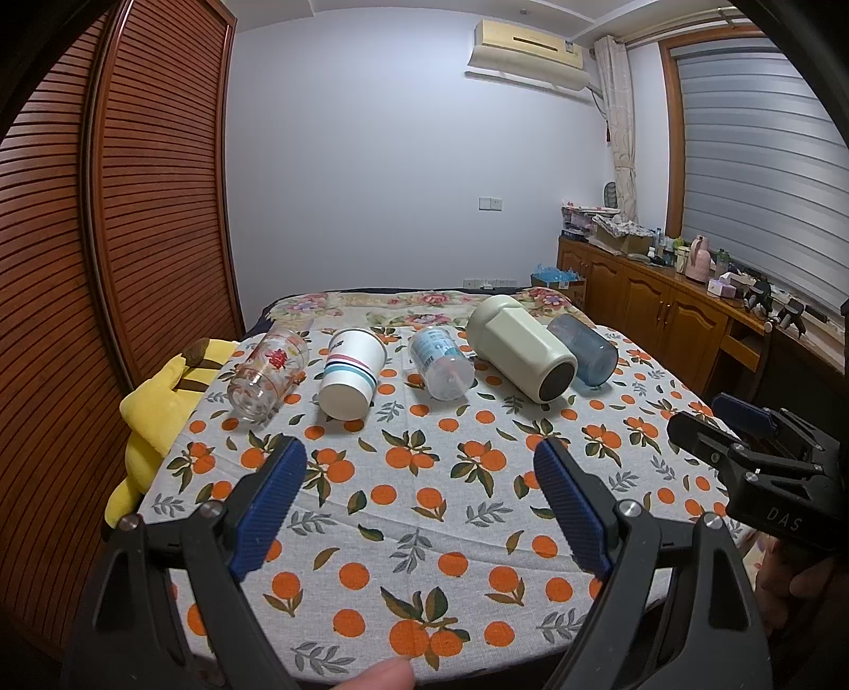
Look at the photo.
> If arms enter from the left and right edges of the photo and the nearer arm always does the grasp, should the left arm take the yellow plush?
yes
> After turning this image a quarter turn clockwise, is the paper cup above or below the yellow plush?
below
